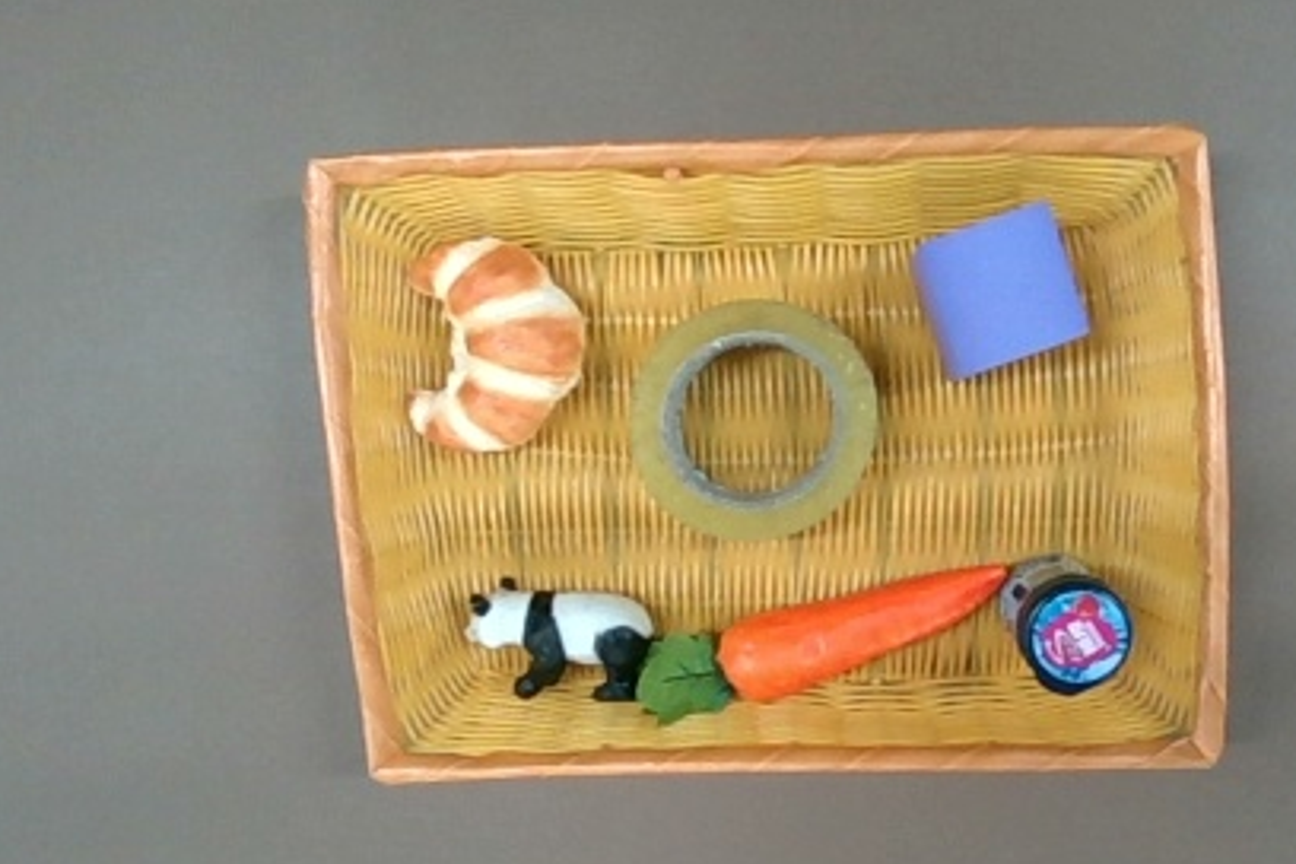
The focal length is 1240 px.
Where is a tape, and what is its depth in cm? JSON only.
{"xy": [655, 420], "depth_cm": 55.9}
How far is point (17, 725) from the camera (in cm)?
63.9
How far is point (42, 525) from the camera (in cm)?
62.6
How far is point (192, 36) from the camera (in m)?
0.595
